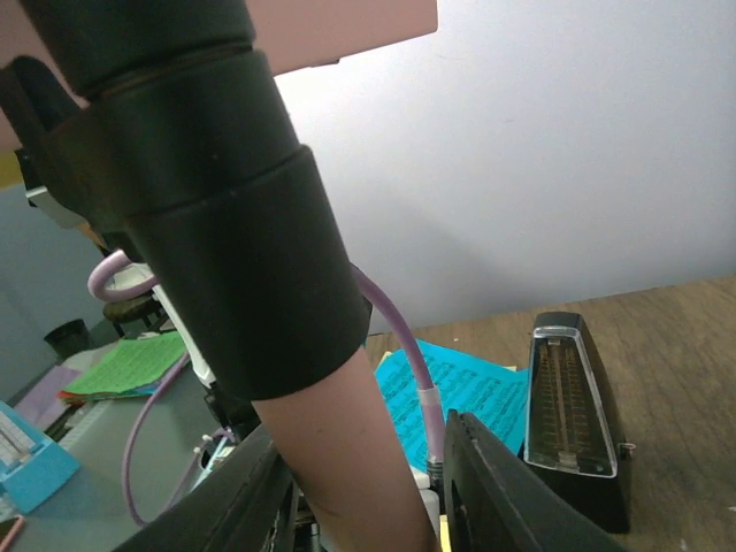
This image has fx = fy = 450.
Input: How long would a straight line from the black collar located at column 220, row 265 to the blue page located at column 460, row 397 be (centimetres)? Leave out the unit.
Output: 61
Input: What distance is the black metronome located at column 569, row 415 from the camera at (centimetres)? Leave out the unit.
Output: 39
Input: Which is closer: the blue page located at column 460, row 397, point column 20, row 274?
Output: blue page located at column 460, row 397
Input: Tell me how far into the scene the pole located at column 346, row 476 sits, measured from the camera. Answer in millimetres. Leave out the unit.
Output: 70
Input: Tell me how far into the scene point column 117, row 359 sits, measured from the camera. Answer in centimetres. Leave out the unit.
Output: 105
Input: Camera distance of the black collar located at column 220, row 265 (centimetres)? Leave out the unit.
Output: 5
